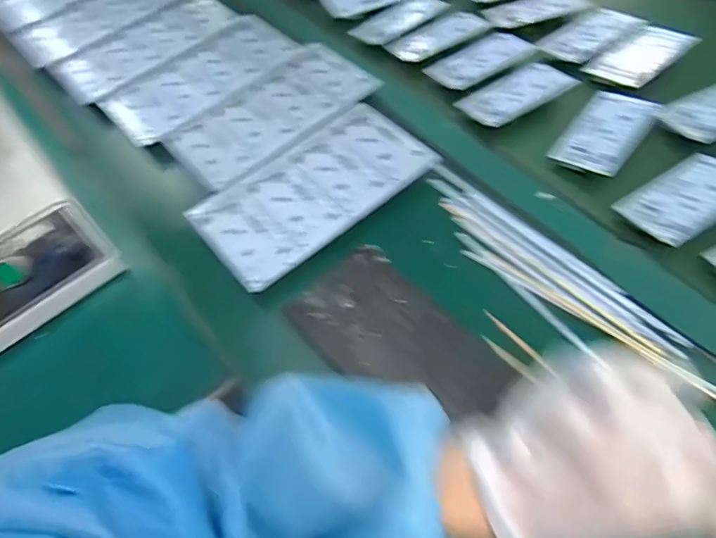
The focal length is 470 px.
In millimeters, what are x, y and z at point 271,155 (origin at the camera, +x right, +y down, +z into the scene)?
(-91, -119, 489)

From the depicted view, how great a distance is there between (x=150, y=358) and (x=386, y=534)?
45.8cm

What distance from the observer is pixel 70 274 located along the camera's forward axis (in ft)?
1.56

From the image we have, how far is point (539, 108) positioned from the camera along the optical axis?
1.645 feet

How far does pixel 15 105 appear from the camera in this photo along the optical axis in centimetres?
63.0

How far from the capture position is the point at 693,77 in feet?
1.81

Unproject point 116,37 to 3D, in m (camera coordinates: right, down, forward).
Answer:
(-0.319, -0.305, 0.613)

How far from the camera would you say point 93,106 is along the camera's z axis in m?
0.56

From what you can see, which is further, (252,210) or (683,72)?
(683,72)

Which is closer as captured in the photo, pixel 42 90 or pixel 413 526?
pixel 413 526

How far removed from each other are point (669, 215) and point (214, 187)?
0.43m

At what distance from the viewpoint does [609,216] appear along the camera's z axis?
1.408 feet

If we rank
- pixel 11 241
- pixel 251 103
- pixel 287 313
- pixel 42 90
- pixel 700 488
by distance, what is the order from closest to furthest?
pixel 700 488 < pixel 287 313 < pixel 11 241 < pixel 251 103 < pixel 42 90

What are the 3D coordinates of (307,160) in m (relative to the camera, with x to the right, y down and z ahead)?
(-0.053, -0.112, 0.484)

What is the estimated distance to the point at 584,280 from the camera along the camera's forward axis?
40.5 centimetres

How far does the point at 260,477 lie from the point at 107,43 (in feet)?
1.96

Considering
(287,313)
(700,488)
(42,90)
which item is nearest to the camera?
(700,488)

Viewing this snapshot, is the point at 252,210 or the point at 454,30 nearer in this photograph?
the point at 252,210

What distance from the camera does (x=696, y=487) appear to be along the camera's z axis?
0.646 feet

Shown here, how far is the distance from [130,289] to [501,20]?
1.821 ft

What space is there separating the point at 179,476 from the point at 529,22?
60.8cm

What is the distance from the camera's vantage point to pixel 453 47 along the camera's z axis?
0.57 m

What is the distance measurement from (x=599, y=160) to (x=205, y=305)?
1.595 ft
